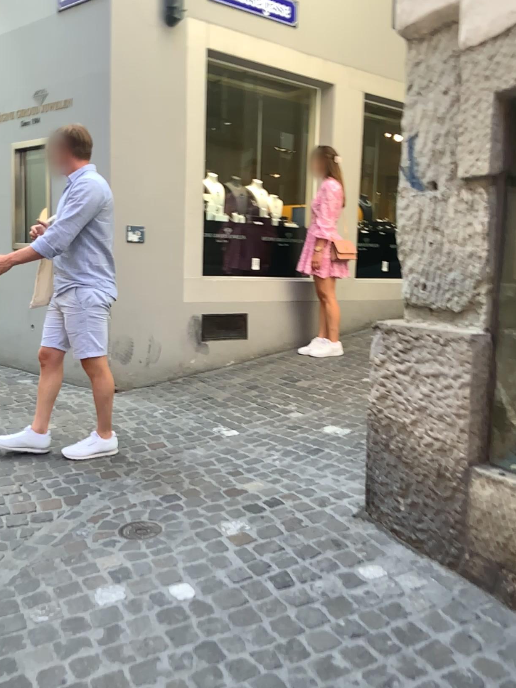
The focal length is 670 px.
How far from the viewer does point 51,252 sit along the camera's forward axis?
333 centimetres

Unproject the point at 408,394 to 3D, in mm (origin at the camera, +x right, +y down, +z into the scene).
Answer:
(575, 192, 2565)

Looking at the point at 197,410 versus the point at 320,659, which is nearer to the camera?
the point at 320,659

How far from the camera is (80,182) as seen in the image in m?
3.31

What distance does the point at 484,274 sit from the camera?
2328 millimetres

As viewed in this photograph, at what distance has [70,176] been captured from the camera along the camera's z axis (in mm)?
3317

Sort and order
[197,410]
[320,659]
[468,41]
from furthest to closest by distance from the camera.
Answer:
[197,410]
[468,41]
[320,659]

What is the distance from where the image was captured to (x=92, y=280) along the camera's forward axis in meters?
3.39

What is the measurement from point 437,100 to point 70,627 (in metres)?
2.19

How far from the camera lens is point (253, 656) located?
6.45 ft

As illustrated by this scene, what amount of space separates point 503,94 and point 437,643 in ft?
5.76

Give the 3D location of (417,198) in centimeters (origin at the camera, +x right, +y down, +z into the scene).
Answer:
(61, -55, 256)

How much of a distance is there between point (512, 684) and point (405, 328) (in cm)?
126

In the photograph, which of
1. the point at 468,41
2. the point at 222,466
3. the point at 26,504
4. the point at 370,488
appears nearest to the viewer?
the point at 468,41

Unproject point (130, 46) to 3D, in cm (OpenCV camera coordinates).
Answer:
(-90, -209, 471)

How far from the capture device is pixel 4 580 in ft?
7.79

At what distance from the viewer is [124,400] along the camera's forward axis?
15.5ft

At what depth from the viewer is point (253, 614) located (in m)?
2.16

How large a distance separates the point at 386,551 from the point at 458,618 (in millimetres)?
422

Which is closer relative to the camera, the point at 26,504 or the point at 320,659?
the point at 320,659

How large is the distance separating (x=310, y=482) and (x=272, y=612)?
3.48 feet

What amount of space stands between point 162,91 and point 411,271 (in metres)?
3.13

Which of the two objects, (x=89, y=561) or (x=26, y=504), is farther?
(x=26, y=504)
